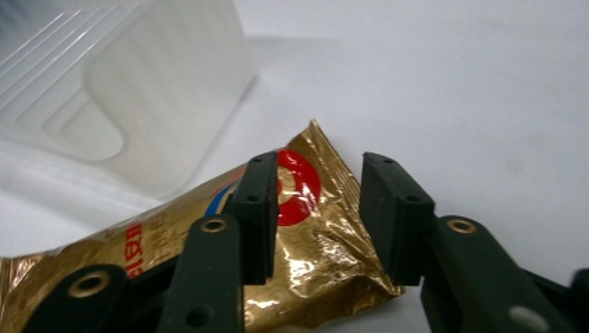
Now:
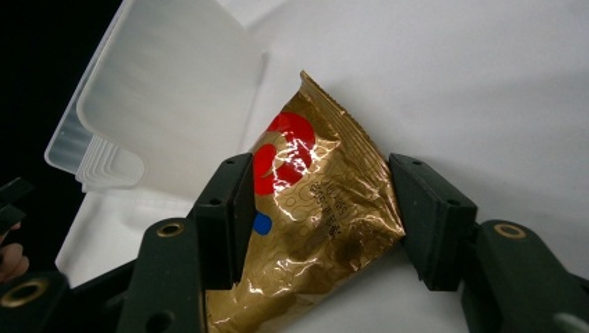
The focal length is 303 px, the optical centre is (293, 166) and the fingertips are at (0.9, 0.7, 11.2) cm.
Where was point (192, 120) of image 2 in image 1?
[179, 114]
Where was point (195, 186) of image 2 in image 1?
[157, 181]
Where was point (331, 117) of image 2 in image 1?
[336, 173]
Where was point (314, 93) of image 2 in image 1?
[322, 144]
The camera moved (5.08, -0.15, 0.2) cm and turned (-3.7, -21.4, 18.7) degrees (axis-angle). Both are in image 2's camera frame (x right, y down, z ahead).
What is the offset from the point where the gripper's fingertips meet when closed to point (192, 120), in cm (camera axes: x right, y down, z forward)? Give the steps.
Match in image 1: (179, 114)
Lens distortion: small
Without the rotation = (179, 114) rotated by (3.7, 21.4, -18.7) degrees = (282, 118)
Shift in x = 282 − 192 = 90 px
Pixels from centre = 282 − 293 = -11 px
Depth = (focal length × move right − pixels from centre × move ahead) ÷ shift = (303 × 5.08 − (-11) × 0.2) ÷ 90 = (1539.24 − (-2.2)) ÷ 90 = 1541.44 ÷ 90 = 17.1 cm
Right of the camera = (x − centre x) × depth ÷ focal length = (192 − 293) × 17.1 ÷ 303 = -5.7 cm
Down from the camera = (y − centre y) × depth ÷ focal length = (120 − 166) × 17.1 ÷ 303 = -2.6 cm
Offset = (right, down, depth) − fingertips = (-5.7, -2.6, 17.1) − (0.9, 0.7, 11.2) = (-6.6, -3.3, 5.9) cm
Between the fingers? no
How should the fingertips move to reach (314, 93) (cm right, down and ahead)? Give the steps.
Match in image 1: (322, 144)
Lens distortion: small
Without the rotation = (322, 144) rotated by (3.7, 21.4, -18.7) degrees = (431, 92)
Shift in x = 431 − 314 = 117 px
Pixels from centre = 431 − 293 = 138 px
Depth = (focal length × move right − pixels from centre × move ahead) ÷ shift = (303 × 5.08 − 138 × 0.2) ÷ 117 = (1539.24 − 27.6) ÷ 117 = 1511.64 ÷ 117 = 12.9 cm
Right of the camera = (x − centre x) × depth ÷ focal length = (314 − 293) × 12.9 ÷ 303 = 0.9 cm
Down from the camera = (y − centre y) × depth ÷ focal length = (93 − 166) × 12.9 ÷ 303 = -3.1 cm
Offset = (right, down, depth) − fingertips = (0.9, -3.1, 12.9) − (0.9, 0.7, 11.2) = (0.0, -3.8, 1.7) cm
Between the fingers? no
